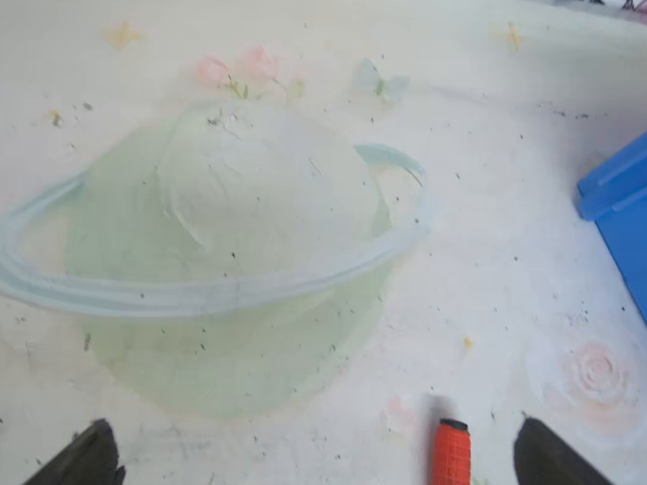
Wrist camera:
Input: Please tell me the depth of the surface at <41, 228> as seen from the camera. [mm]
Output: Around 232mm.
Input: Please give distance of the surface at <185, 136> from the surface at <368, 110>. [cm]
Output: It's about 13.4cm.
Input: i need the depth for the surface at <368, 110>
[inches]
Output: 12.0in, roughly.
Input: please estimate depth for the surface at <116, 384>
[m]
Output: It's roughly 0.213m from the lens.
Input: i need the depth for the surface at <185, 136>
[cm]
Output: Roughly 26.9cm from the viewpoint.
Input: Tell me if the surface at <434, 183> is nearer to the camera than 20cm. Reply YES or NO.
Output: NO
